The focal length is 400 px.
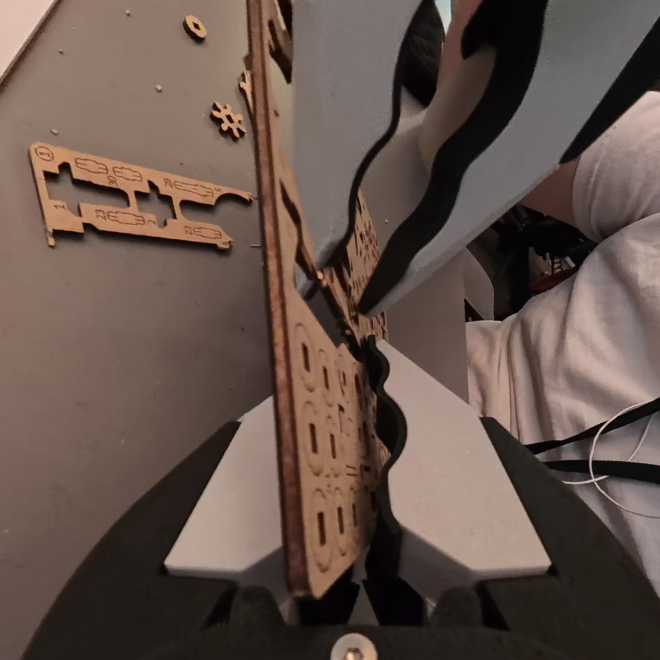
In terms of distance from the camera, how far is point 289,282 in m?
0.066

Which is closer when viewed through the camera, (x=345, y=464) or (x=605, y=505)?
(x=345, y=464)

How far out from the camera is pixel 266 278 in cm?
6.3

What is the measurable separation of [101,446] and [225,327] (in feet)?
0.214

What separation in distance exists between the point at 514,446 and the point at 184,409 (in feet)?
0.388

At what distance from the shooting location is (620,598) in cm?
5.1

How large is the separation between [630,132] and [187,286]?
1.098 feet

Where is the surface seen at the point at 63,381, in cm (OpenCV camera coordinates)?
(-8.3, 1.8, 13.2)

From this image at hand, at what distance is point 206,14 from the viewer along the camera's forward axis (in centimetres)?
22.6

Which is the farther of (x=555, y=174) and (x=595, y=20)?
(x=555, y=174)

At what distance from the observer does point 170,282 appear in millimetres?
167

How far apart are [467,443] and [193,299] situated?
0.415 ft

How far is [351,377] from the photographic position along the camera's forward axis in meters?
0.106

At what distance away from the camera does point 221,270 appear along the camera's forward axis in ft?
0.601

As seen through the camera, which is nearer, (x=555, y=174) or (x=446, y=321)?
(x=446, y=321)

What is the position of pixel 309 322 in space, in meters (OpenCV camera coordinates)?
(-0.004, -0.001, 0.074)

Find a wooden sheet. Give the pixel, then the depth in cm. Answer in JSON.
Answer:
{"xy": [328, 460], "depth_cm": 7.0}

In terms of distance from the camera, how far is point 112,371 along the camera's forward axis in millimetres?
142
